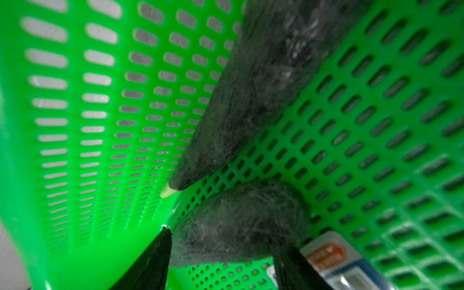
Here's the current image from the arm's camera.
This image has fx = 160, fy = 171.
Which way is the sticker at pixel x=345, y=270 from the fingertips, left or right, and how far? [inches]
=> 2.3 inches right
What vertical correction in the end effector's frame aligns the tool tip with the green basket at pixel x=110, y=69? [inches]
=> 3.3 inches up
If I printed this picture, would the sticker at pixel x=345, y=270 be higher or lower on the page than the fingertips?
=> lower
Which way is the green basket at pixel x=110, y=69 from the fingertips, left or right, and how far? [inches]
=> 1.8 inches left
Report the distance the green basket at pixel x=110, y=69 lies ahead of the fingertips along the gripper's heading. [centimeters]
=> 0.6 centimeters
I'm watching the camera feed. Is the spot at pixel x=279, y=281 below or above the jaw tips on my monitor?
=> below
